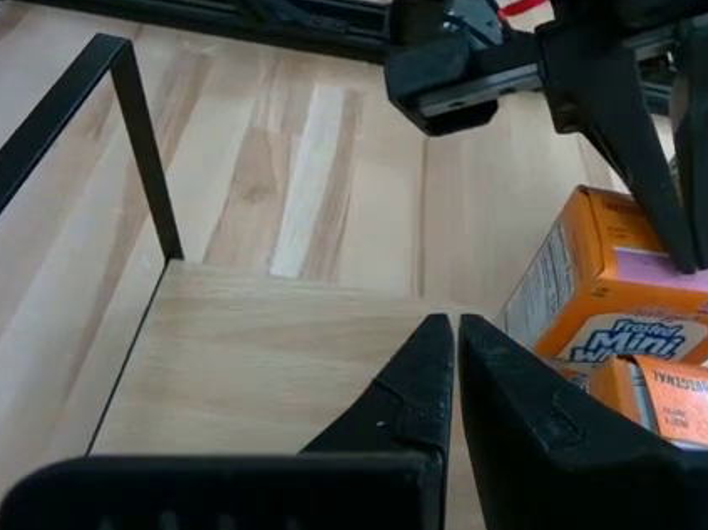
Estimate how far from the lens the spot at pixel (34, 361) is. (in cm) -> 31.1 cm.
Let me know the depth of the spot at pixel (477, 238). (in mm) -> 393 mm.
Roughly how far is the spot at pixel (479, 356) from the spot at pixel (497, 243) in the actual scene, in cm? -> 32.2 cm.
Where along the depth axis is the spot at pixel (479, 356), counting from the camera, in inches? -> 3.3 in.
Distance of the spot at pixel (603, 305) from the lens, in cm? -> 18.6 cm.
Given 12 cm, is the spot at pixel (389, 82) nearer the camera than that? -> No.
